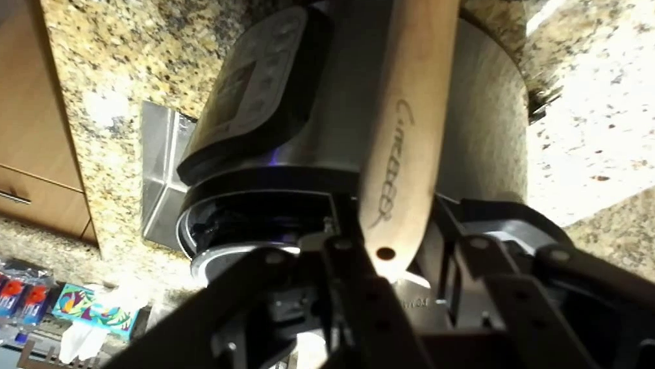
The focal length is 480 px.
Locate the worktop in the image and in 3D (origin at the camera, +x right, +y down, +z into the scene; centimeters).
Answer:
(101, 141), at (-30.4, -5.8, 62.5)

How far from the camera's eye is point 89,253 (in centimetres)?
111.7

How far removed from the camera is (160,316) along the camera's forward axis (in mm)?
1377

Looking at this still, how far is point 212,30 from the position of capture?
41.8cm

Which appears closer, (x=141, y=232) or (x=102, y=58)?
(x=102, y=58)

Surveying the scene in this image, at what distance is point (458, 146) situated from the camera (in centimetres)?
26.7

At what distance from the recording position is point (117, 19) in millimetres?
427

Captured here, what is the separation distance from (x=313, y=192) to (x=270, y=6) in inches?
8.42

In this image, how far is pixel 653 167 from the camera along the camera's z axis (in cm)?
46.1

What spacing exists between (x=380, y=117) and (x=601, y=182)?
0.429 metres

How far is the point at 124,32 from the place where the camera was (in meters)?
0.441

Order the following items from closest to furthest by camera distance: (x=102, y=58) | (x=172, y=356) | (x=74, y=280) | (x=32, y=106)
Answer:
(x=172, y=356)
(x=102, y=58)
(x=32, y=106)
(x=74, y=280)

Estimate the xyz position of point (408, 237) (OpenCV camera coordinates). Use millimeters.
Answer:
(25, 16, 149)

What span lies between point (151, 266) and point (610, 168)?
0.922 metres

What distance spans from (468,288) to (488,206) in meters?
0.126

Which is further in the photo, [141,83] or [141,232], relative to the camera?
[141,232]

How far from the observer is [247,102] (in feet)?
0.885

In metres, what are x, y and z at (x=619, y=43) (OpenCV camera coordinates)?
(0.210, -0.102, 0.354)
